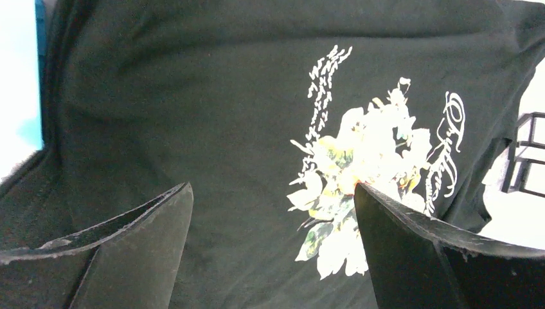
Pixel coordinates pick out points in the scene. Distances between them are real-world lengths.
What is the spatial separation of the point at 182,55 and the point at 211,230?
11.6 centimetres

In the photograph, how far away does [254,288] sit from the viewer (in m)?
0.232

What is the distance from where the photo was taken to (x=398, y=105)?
29.0cm

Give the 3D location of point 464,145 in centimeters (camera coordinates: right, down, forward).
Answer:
(27.0, -1.5, 39.8)

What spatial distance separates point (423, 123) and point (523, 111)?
34.3 centimetres

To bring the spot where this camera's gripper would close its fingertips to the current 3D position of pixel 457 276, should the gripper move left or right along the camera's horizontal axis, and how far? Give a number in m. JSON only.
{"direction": "right", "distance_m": 0.045}

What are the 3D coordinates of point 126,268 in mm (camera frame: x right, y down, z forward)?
(-45, 34, 82)

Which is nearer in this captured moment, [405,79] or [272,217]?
[272,217]

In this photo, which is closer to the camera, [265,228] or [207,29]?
[207,29]

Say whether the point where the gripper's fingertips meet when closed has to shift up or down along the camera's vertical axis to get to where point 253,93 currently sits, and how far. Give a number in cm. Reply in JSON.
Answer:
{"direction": "up", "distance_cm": 6.1}

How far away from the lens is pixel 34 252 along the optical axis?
6.2 cm

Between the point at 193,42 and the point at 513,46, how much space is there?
0.442 m

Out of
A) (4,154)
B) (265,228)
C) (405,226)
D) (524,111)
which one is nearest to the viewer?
(405,226)

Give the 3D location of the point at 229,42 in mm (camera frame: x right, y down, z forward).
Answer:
(-30, -72, 175)

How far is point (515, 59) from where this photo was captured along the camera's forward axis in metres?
0.396

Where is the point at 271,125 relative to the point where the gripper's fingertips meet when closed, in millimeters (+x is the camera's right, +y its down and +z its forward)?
(-2, -41, 58)

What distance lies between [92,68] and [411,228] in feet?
0.524

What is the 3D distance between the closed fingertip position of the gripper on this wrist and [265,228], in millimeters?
87

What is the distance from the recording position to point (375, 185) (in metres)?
0.297

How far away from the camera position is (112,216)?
0.512 feet

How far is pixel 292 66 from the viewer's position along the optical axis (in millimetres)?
206

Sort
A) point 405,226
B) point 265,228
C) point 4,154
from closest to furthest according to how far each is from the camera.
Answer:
1. point 405,226
2. point 4,154
3. point 265,228

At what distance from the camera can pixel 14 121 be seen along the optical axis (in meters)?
0.108

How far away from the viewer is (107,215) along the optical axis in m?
0.155

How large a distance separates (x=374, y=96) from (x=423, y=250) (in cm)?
21.0

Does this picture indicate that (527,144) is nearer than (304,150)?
No

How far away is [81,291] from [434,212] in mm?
423
